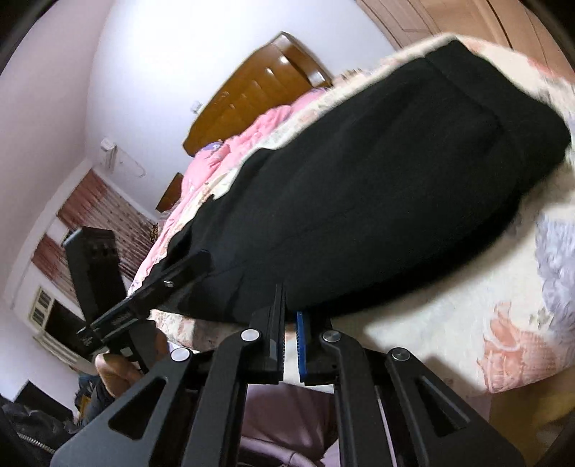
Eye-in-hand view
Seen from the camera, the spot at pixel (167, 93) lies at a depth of 181 centimeters.
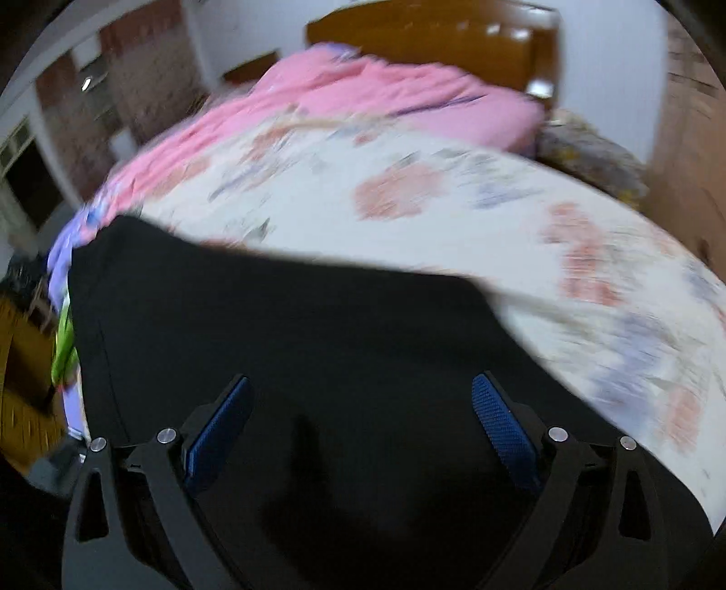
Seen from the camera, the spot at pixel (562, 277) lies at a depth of 18 centimeters.
